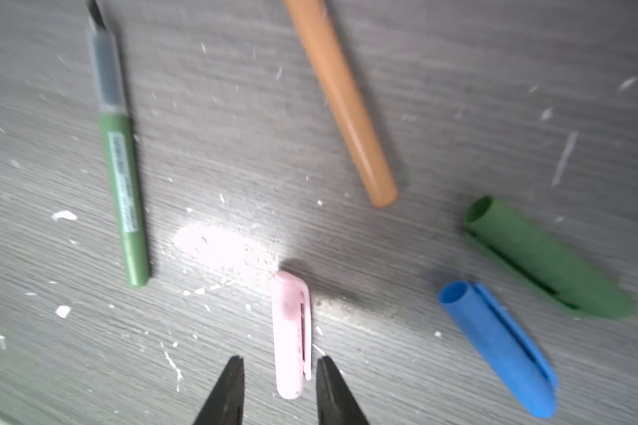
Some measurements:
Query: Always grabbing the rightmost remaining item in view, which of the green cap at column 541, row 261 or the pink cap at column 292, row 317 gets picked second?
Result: the pink cap
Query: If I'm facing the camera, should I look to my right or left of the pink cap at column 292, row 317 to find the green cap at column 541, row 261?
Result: left
